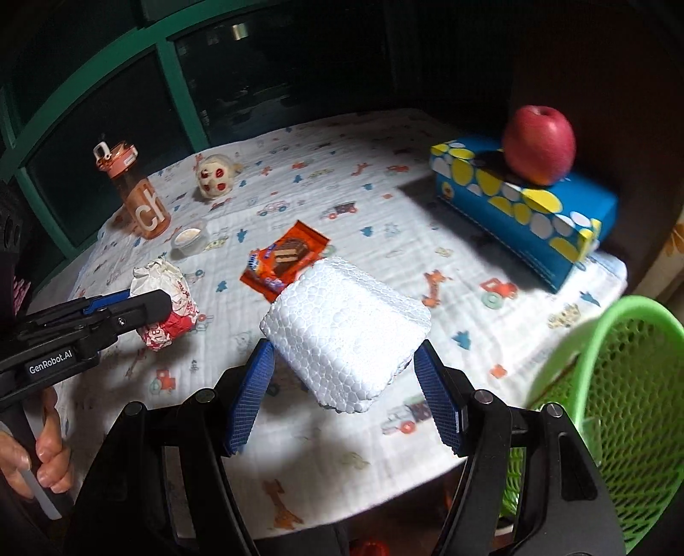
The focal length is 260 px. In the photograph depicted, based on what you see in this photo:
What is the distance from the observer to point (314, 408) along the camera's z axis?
0.653 feet

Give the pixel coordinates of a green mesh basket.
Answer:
(620,385)

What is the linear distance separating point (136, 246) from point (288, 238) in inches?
15.93

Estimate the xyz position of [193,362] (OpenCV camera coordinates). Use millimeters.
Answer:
(-167, 95, 247)

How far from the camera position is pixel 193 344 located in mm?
263

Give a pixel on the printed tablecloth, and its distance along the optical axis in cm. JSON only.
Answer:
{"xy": [385, 240], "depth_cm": 31.9}

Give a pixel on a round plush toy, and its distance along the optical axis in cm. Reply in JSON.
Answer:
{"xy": [214, 178], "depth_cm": 44.0}

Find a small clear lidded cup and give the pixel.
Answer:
(190, 238)

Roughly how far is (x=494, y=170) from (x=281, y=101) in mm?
598

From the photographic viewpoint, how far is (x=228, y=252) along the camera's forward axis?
0.36m

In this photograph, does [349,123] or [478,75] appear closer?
[478,75]

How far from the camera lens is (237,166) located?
52.0 centimetres

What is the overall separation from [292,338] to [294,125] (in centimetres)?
71.0

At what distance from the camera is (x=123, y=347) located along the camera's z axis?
0.27 m

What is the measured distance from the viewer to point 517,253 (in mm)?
254

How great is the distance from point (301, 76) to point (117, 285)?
66.4cm

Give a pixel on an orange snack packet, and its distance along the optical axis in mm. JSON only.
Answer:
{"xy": [284, 259], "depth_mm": 299}

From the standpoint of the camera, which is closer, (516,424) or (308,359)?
(516,424)

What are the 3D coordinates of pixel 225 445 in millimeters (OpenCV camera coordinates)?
(-36, 51, 62)

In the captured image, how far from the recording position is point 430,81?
58.9 centimetres

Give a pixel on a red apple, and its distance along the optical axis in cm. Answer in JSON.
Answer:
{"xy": [539, 146], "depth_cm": 17.2}

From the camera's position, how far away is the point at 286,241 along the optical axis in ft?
1.00
